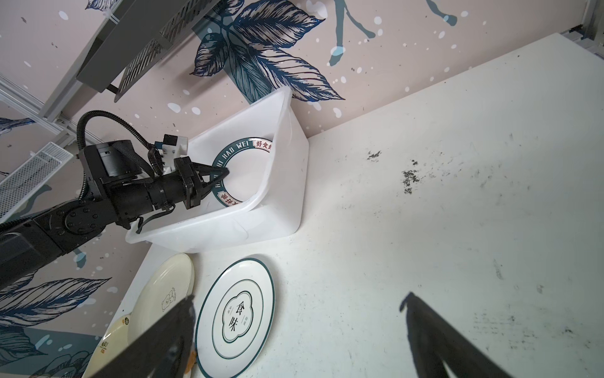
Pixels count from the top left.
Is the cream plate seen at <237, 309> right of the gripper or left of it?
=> left
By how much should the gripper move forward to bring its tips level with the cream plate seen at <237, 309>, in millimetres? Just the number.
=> 195
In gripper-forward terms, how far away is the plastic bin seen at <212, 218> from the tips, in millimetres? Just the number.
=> 220
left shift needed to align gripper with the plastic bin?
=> yes
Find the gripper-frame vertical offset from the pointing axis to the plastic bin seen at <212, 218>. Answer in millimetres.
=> down: 108
